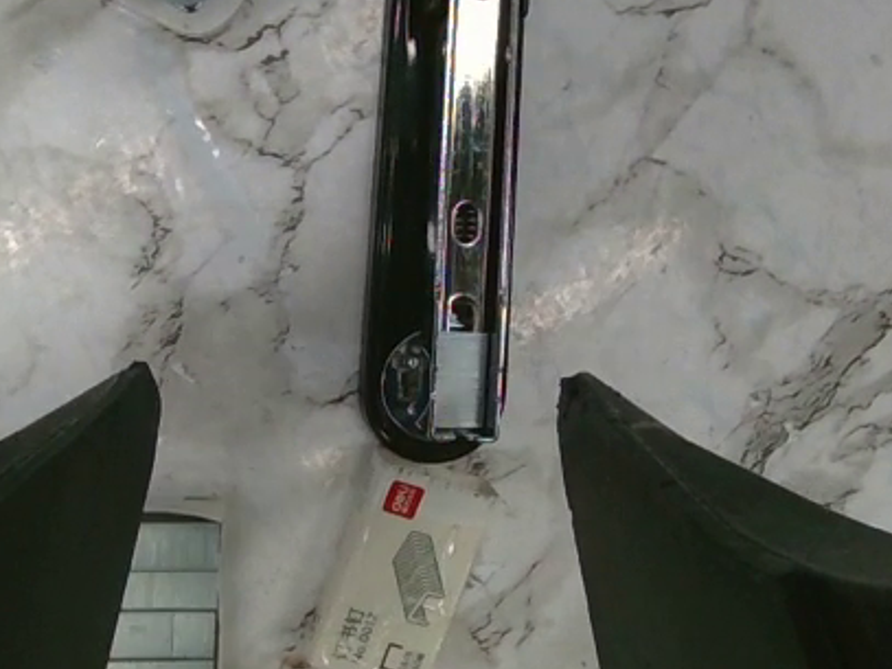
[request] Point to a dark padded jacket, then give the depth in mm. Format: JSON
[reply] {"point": null, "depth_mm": null}
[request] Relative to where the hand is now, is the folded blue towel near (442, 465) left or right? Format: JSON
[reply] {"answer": null}
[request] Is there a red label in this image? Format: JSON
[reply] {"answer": true}
